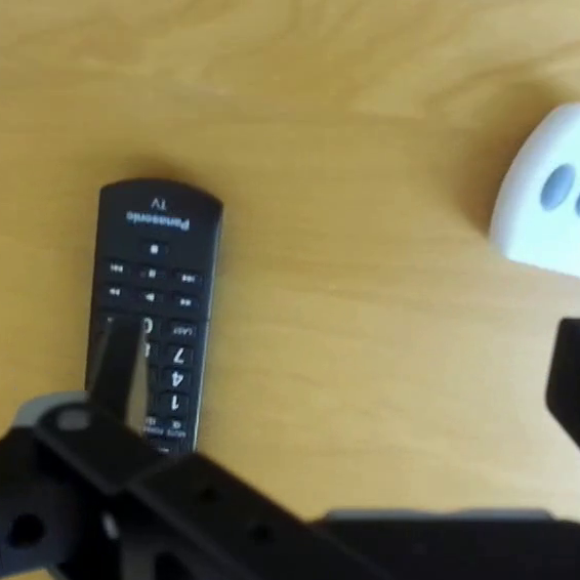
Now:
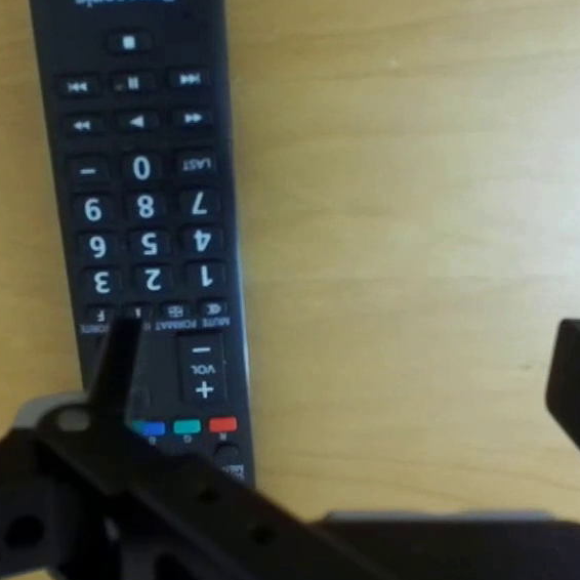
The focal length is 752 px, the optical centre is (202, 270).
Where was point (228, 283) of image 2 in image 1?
[189, 409]
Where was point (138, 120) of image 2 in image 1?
[150, 296]
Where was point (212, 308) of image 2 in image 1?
[175, 424]
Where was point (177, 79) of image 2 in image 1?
[180, 277]
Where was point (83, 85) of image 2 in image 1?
[120, 267]
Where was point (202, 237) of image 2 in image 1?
[177, 377]
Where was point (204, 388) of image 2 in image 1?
hidden
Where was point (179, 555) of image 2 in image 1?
on the gripper
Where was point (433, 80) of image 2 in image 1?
[356, 303]
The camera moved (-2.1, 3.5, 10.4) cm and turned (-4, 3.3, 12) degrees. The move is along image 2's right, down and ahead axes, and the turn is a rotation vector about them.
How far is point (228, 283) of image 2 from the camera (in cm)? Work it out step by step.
Match in image 1: (189, 409)
Lens distortion: small
Without the rotation = (189, 409) rotated by (4, -3.3, -12) degrees = (170, 360)
Parallax in y = 360 - 283 = 77 px
Pixels from centre = 360 - 270 = 90 px
Depth = (focal length · move down - pixels from centre · move ahead) / parallax = (752 · 3.5 - 90 · 10.4) / 77 = (2632 - 936) / 77 = 1696 / 77 = 22.0 cm
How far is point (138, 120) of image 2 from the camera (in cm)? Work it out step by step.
Match in image 1: (150, 296)
Lens distortion: small
Without the rotation = (150, 296) rotated by (4, -3.3, -12) degrees = (108, 259)
Parallax in y = 259 - 120 = 139 px
Pixels from centre = 259 - 270 = -11 px
Depth = (focal length · move down - pixels from centre · move ahead) / parallax = (752 · 3.5 - (-11) · 10.4) / 139 = (2632 - (-114.4)) / 139 = 2746.4 / 139 = 19.8 cm
